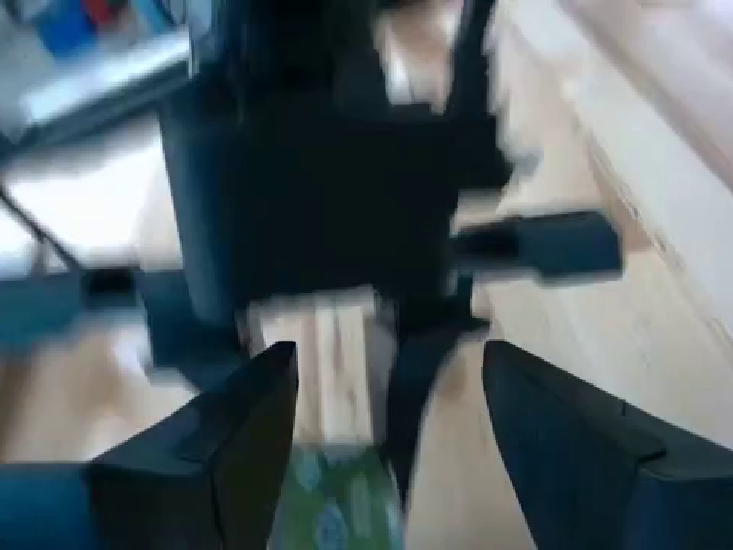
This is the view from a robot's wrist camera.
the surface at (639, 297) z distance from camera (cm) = 22
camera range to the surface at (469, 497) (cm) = 19
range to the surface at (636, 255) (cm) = 24
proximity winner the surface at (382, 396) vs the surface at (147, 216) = surface at (382, 396)
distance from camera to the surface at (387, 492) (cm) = 14
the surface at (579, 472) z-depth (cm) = 7
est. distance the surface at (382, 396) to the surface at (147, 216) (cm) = 31
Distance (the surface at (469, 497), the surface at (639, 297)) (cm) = 12
